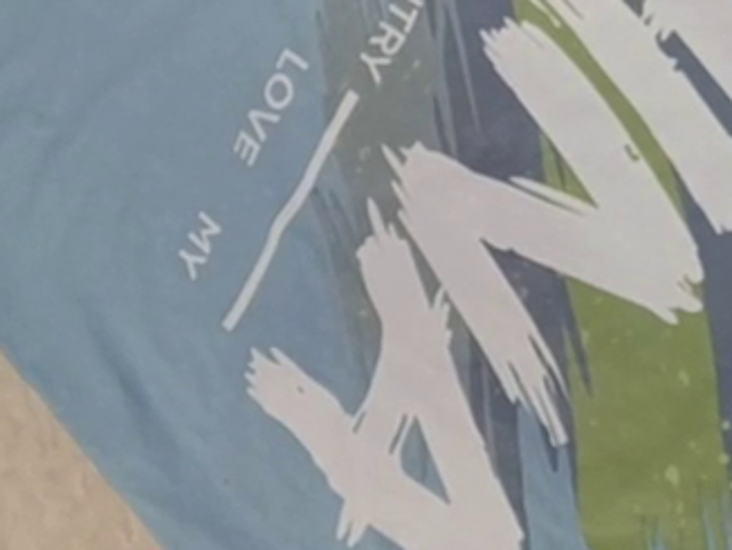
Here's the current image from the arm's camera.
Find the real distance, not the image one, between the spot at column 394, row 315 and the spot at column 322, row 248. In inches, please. 1.5 inches
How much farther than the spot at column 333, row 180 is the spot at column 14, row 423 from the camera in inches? 3.6 inches
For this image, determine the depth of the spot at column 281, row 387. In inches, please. 15.6 inches
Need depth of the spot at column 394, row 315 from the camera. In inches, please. 14.6 inches
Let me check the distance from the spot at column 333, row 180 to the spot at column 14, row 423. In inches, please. 7.6 inches
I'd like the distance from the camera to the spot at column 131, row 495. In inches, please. 17.1 inches
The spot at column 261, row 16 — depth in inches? 16.2 inches
